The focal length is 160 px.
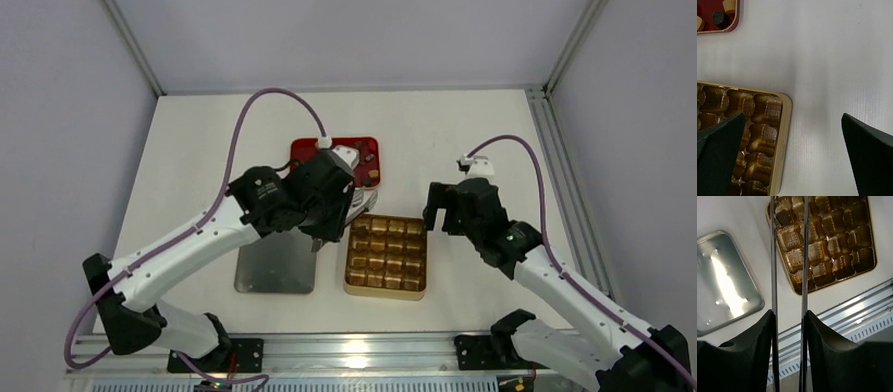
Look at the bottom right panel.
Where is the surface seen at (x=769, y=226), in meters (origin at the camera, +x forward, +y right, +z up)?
(0.323, -0.052, 0.136)

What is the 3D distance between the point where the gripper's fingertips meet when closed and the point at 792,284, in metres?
0.17

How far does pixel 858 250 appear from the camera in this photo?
1.047ft

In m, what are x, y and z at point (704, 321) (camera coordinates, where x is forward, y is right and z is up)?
(0.362, -0.208, -0.062)

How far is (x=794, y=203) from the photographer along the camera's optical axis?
302 millimetres

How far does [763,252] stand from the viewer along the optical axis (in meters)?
0.34

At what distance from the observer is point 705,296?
34.6 centimetres

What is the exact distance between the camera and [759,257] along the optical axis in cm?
33.9

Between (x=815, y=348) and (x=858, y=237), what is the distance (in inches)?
12.50

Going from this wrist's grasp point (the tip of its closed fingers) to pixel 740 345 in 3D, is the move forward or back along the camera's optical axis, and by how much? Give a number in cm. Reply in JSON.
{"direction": "back", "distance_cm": 7.6}

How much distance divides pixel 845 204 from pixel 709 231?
0.27m

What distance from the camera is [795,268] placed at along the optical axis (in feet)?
1.11

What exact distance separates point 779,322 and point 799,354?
0.362ft

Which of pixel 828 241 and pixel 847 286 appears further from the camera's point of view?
pixel 847 286

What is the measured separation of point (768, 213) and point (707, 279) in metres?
0.19

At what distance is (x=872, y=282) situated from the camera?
0.40 m

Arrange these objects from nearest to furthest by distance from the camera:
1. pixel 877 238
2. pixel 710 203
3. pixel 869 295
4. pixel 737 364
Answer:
1. pixel 737 364
2. pixel 710 203
3. pixel 877 238
4. pixel 869 295

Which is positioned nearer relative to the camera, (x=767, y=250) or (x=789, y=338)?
(x=767, y=250)

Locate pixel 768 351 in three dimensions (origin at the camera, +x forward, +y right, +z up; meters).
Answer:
(0.102, -0.017, -0.037)

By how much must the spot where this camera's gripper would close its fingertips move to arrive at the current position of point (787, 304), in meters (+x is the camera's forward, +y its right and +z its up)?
(0.231, -0.013, -0.005)

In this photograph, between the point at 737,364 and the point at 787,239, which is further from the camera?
the point at 787,239

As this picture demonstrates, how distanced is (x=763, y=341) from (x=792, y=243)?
0.902ft

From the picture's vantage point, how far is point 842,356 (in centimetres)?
4.5

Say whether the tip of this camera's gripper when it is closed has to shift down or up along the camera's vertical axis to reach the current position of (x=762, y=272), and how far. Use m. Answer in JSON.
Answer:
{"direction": "up", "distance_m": 0.066}

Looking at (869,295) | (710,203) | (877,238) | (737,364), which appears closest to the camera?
(737,364)

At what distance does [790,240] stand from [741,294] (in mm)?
158

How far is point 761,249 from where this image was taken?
335 millimetres
